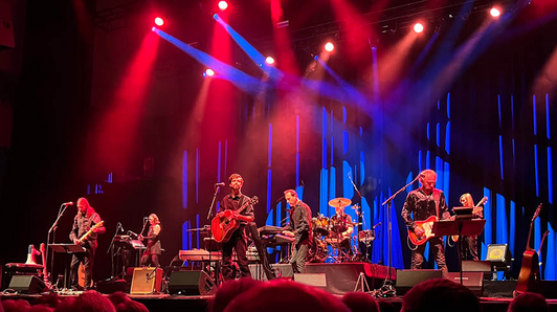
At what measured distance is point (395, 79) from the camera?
1465cm

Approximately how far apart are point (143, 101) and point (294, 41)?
4.87m

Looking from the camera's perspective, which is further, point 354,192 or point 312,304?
point 354,192

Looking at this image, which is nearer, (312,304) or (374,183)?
(312,304)

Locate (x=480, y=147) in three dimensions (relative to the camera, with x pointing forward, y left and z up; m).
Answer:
(13.41, -4.58, 0.20)

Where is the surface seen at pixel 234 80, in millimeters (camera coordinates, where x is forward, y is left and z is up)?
(16595, 1246, 2125)

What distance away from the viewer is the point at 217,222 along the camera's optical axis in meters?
9.33

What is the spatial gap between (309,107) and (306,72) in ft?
3.02

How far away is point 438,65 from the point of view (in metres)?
14.1

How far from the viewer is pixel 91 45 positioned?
15.9 meters

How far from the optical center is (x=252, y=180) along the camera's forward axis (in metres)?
16.2

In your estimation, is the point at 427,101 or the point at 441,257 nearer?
the point at 441,257

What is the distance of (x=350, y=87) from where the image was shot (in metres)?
15.3

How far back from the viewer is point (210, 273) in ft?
38.8

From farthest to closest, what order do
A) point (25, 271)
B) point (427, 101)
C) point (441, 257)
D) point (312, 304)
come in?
point (427, 101) → point (25, 271) → point (441, 257) → point (312, 304)

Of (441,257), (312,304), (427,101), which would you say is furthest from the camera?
(427,101)

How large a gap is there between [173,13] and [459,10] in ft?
21.9

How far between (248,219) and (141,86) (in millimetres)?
8610

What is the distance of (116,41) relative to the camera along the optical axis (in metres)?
16.6

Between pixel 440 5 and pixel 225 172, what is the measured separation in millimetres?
7301

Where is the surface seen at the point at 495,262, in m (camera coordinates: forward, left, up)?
(10.07, -3.72, -1.82)

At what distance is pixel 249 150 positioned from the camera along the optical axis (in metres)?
16.4

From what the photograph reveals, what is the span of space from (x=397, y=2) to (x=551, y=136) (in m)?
4.34
